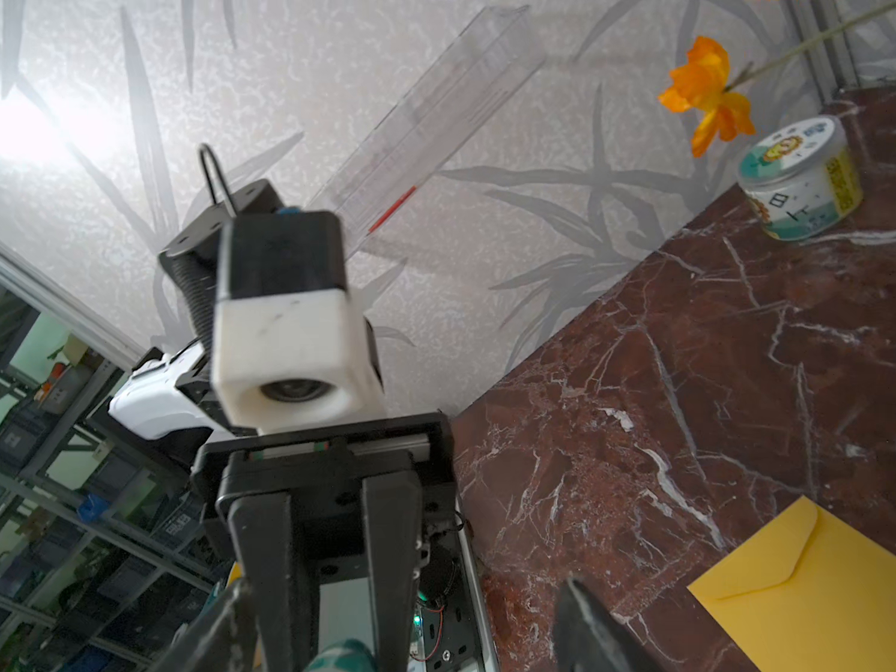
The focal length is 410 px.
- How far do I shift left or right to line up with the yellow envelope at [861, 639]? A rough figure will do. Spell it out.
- Twenty-eight centimetres right.
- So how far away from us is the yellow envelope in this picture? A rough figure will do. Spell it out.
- Twenty-five centimetres.
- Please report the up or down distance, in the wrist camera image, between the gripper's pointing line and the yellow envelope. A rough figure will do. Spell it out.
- Seventeen centimetres down.
